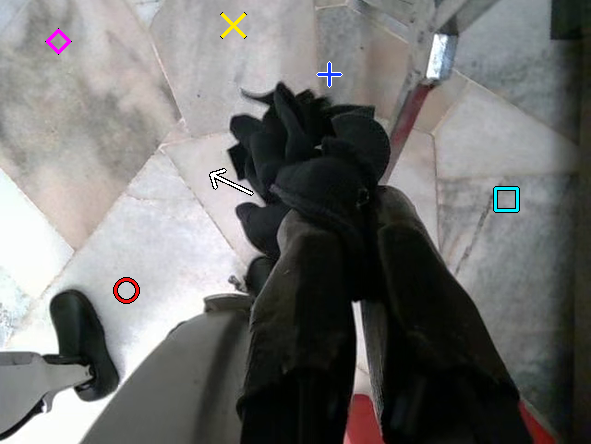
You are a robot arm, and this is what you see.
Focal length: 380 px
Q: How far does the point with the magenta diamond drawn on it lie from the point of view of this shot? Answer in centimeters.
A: 62.7cm.
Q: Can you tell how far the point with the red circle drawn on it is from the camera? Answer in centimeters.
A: 65.7cm.
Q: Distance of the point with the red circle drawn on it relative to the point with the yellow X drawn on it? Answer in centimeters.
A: 49.4cm.
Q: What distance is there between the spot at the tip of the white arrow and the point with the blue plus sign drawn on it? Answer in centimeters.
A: 26.7cm.
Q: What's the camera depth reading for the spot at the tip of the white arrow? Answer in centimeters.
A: 65.0cm.
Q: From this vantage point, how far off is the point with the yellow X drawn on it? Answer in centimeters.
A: 63.4cm.
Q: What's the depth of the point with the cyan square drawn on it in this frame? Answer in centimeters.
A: 67.9cm.
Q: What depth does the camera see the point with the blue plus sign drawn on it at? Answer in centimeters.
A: 64.4cm.
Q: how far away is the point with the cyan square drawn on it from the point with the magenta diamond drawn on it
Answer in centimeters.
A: 83.1cm.
